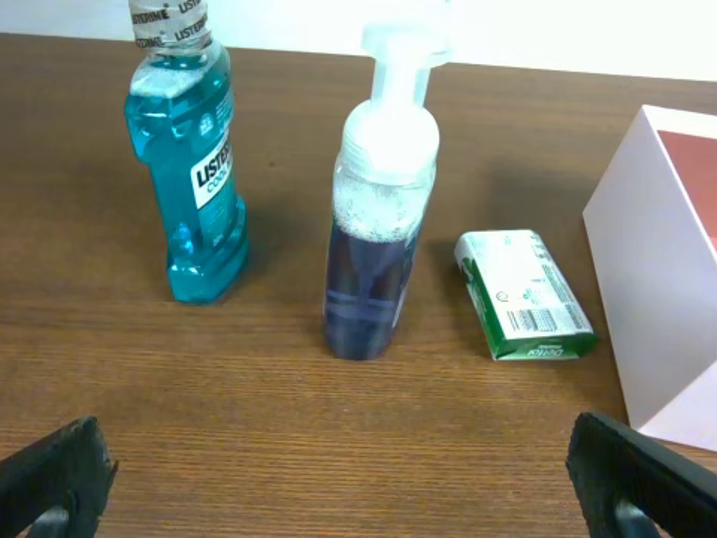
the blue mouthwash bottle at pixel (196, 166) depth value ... 230 mm
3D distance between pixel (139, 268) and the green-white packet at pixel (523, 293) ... 236 mm
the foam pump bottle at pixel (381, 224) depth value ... 204 mm
